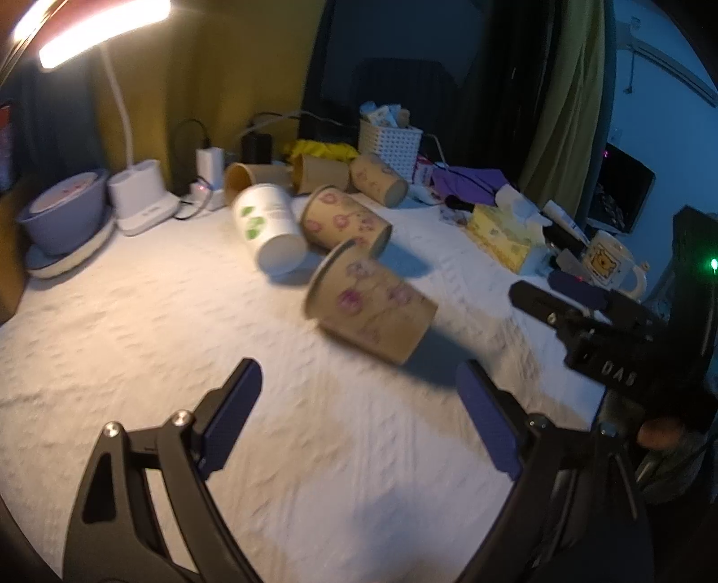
the cup at (357, 298) width, estimated - 5.9 centimetres.
the cup at (357, 298) vs the tissue box at (492, 229) closest - The cup.
viewer distance to the white woven basket - 45.4 centimetres.
longest extent of the cup at (357, 298) - 8.4 centimetres.
